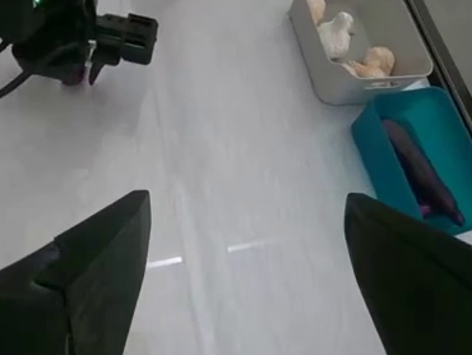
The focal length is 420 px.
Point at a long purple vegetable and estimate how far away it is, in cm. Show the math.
Location: (433, 194)
Opposite edges: (397, 122), (443, 215)
Size in the image = √((443 - 397)² + (215 - 122)²) = 104 px
True size ≈ 13.1 cm
Distance from the camera = focal length · true size / size in the image = 420 · 13.1 / 104 = 52.9 cm
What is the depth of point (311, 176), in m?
0.519
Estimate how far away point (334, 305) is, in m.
0.460
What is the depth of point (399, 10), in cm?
58.1
